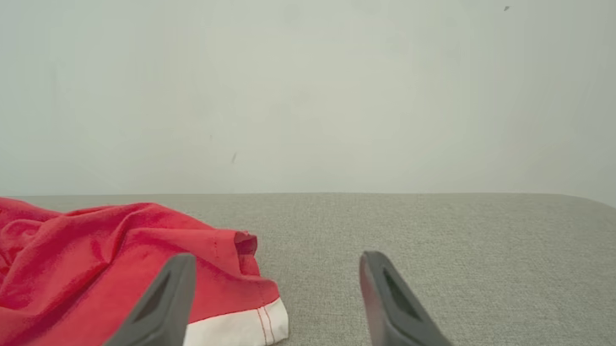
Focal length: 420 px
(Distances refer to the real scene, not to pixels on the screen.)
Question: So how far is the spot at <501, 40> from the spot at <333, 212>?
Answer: 0.361 m

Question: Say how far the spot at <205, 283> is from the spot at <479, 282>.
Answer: 0.206 m

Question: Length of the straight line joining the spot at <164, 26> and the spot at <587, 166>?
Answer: 0.658 m

